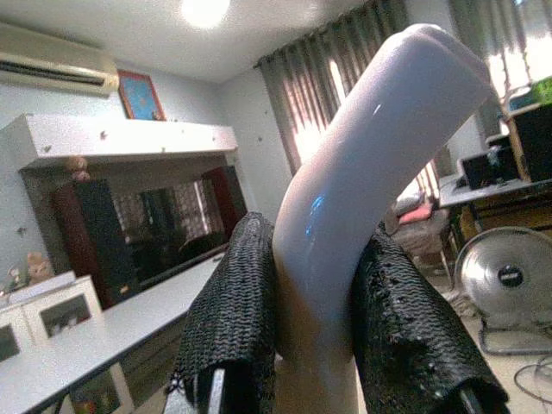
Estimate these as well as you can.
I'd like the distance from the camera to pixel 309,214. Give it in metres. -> Estimated at 0.072 m.
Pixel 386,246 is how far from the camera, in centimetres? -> Approximately 7.7 cm.
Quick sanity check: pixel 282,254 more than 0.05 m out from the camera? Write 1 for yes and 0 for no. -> 1
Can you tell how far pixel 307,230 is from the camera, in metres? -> Around 0.072 m.
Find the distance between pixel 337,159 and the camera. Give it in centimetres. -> Approximately 7.1 cm.
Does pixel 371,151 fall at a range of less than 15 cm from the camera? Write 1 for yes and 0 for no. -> 1
